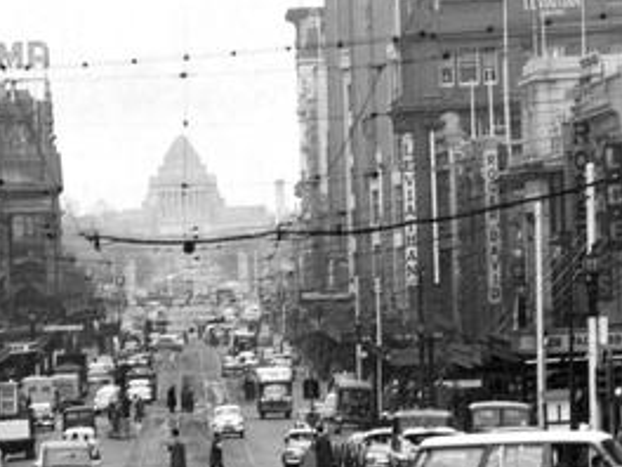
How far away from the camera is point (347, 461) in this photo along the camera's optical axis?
76902mm

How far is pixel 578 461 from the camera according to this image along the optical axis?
33136mm

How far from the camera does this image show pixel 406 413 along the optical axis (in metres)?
72.3

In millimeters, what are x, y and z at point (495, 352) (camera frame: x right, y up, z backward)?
(5773, -3723, -79641)

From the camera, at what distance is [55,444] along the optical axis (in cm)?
6912

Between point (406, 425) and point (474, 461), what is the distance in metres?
38.3

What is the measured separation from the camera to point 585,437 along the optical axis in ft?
109

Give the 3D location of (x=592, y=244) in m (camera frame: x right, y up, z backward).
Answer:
(8.52, -0.32, -77.35)

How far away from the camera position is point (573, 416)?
62.3 m

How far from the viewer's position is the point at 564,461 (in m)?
33.1

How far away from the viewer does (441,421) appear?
7117 centimetres

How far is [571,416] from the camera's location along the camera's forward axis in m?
62.5

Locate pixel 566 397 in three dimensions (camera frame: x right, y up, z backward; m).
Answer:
(6.67, -4.28, -66.68)
